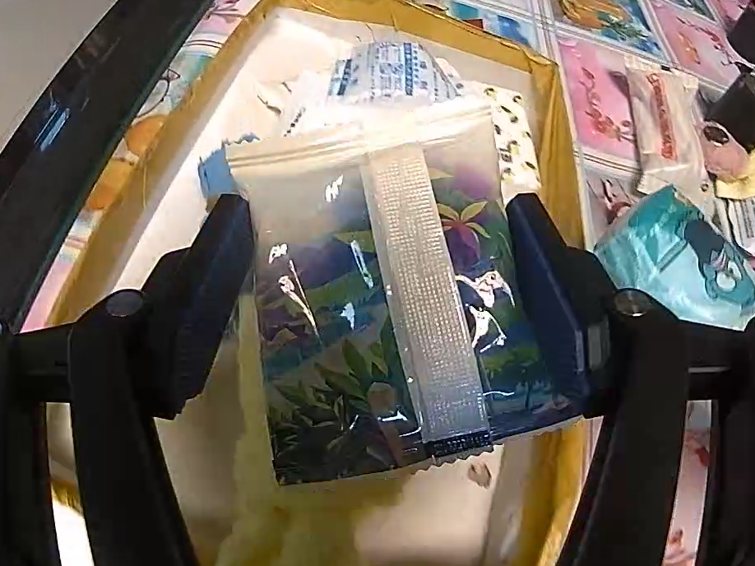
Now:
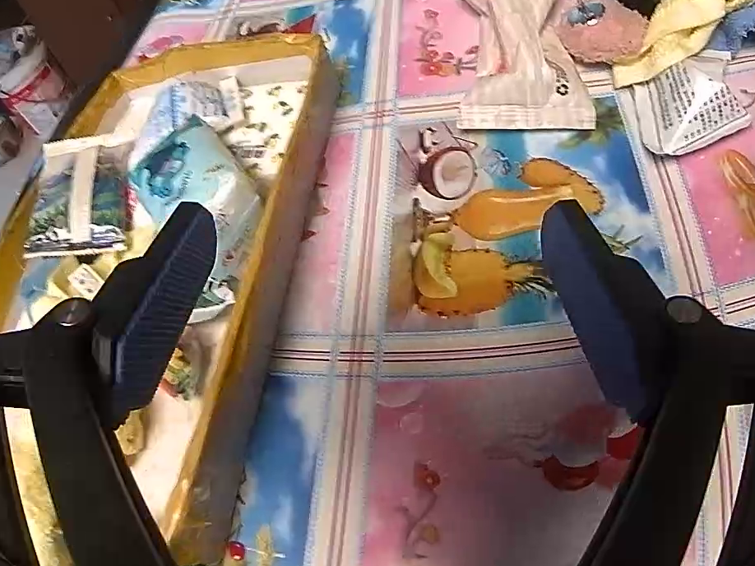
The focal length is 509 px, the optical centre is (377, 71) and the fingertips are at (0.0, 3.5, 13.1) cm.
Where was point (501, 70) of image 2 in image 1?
[667, 155]
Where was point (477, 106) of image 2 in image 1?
[656, 179]
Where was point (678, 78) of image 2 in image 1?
out of view
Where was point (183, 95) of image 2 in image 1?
[422, 60]
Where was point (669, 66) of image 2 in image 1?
out of view
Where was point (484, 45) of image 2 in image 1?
[642, 125]
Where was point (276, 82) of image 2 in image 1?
[489, 83]
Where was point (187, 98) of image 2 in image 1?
[426, 65]
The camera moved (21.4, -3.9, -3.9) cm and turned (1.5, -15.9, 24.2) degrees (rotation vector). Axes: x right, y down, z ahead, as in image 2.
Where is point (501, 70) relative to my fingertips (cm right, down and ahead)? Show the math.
Match in image 1: (667, 155)
Lens distortion: too large to triangulate
Estimated depth ≈ 27.8 cm
Right of the camera = (x − centre x) × depth ÷ focal length = (501 − 377) × 27.8 ÷ 509 = 6.8 cm
Down from the camera = (y − centre y) × depth ÷ focal length = (70 − 71) × 27.8 ÷ 509 = -0.1 cm
From the fingertips = (right, down, depth) − fingertips = (6.8, -0.1, 27.8) − (0.0, 3.5, 13.1) = (6.8, -3.6, 14.7) cm
Between the fingers? no
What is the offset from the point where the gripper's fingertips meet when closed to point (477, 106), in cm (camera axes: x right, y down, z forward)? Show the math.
Match in image 1: (656, 179)
Lens distortion: too large to triangulate
Estimated depth ≈ 26.7 cm
Right of the camera = (x − centre x) × depth ÷ focal length = (477 − 377) × 26.7 ÷ 509 = 5.2 cm
Down from the camera = (y − centre y) × depth ÷ focal length = (106 − 71) × 26.7 ÷ 509 = 1.8 cm
From the fingertips = (right, down, depth) − fingertips = (5.2, 1.8, 26.7) − (0.0, 3.5, 13.1) = (5.2, -1.7, 13.6) cm
Between the fingers? no
